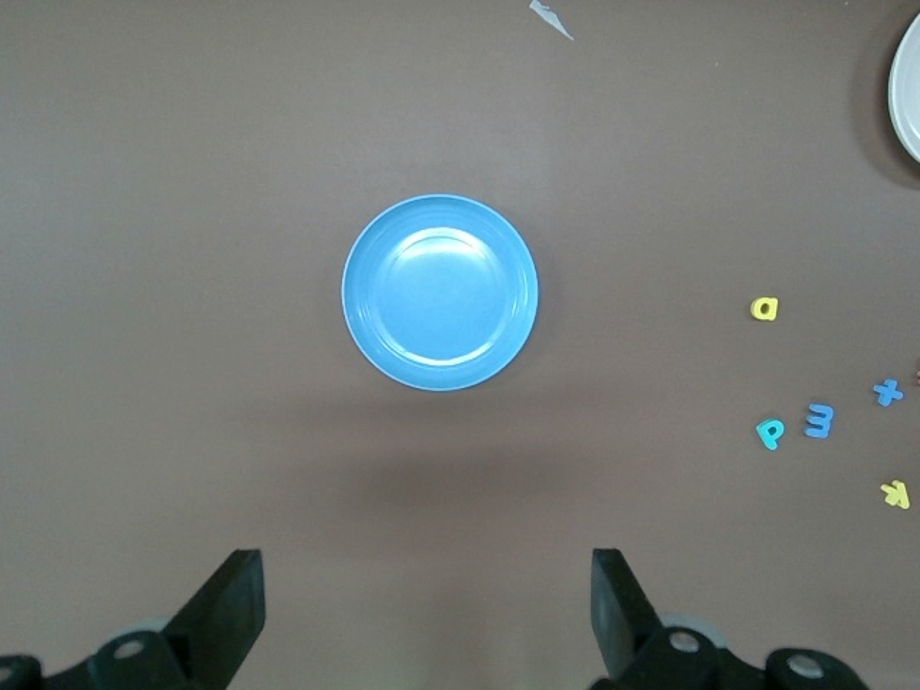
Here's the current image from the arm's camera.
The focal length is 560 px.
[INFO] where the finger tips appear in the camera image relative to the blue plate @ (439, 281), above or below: Below
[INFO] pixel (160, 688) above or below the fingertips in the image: Below
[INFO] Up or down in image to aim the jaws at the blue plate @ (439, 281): Up
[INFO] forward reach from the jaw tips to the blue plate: 42 cm
